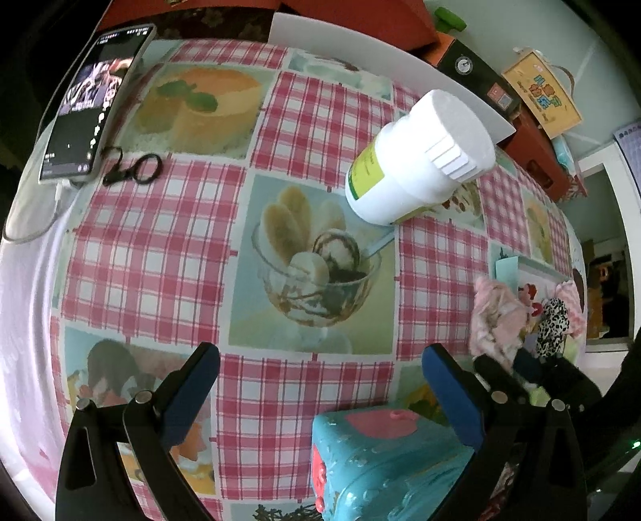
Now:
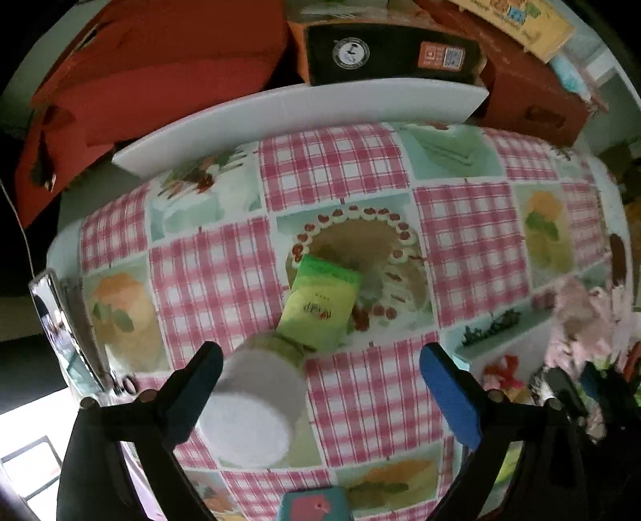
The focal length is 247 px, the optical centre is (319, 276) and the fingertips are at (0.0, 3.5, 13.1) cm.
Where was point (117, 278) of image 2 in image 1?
[225, 72]
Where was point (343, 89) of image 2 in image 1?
[447, 80]
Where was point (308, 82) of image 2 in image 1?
[435, 65]
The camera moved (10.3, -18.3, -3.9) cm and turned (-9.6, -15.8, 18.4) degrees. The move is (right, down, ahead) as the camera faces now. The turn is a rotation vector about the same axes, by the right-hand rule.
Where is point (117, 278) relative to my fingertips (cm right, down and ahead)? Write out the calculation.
Match in image 1: (225, 72)
Lens distortion: too large to triangulate
Depth ≈ 19.0 cm
Right of the camera ≈ -20.7 cm
Down from the camera ≈ 0.2 cm
Offset = (right, down, depth) − fingertips = (-20.7, 0.2, 19.0) − (0.0, 3.5, 13.1) = (-20.7, -3.3, 5.9) cm
Is that point where the fingertips would close? no
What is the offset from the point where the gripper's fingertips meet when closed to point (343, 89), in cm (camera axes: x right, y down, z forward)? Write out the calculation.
Match in image 1: (447, 80)
Lens distortion: too large to triangulate
Depth ≈ 16.6 cm
Right of the camera ≈ 2.1 cm
Down from the camera ≈ -15.9 cm
Offset = (right, down, depth) − fingertips = (2.1, -15.9, 16.6) − (0.0, 3.5, 13.1) = (2.1, -19.4, 3.5) cm
Is that point where the fingertips would close? no
